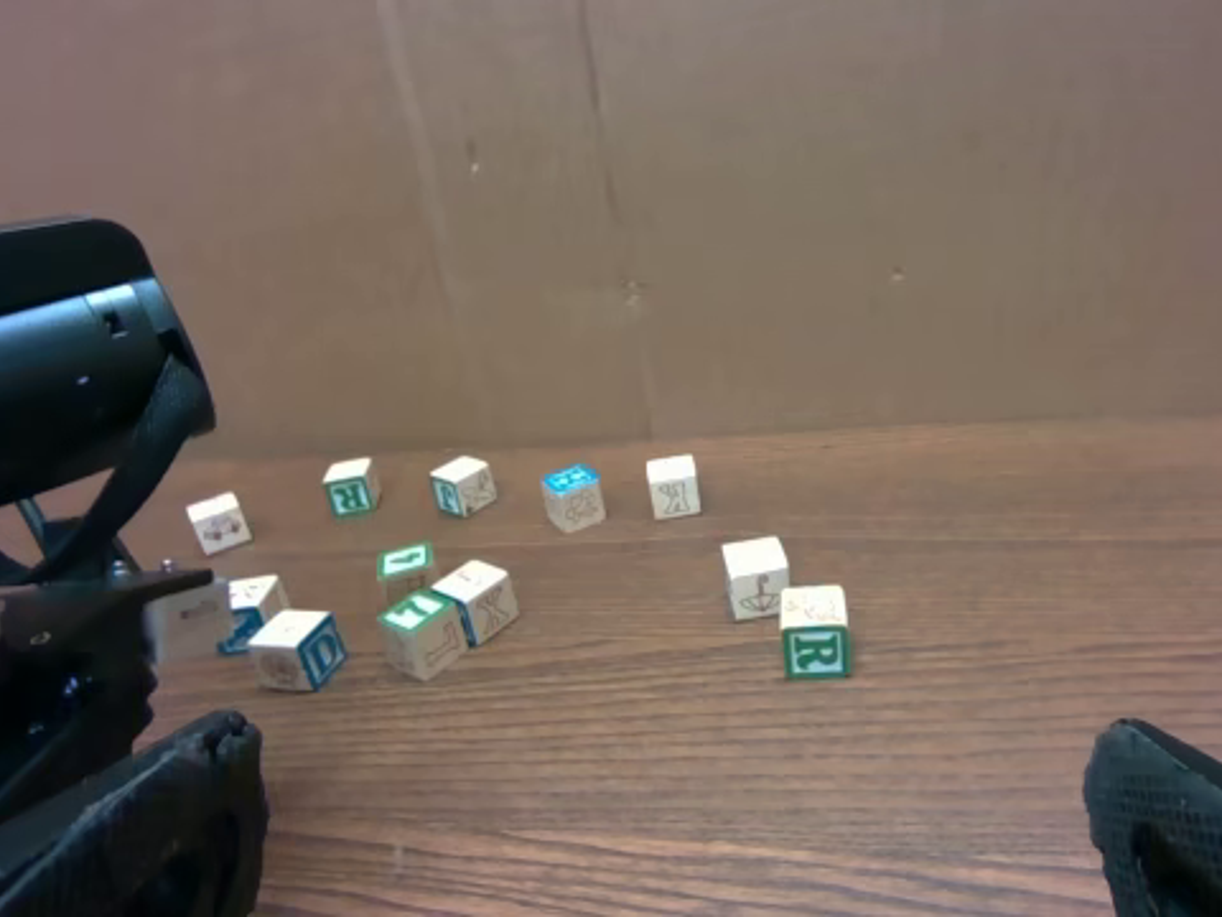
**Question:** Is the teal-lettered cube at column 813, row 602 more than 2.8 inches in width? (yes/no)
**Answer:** no

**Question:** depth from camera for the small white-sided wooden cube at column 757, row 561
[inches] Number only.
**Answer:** 16.5

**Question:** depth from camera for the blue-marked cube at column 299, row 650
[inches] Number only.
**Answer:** 16.1

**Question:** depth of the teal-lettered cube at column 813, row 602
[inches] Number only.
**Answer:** 15.0

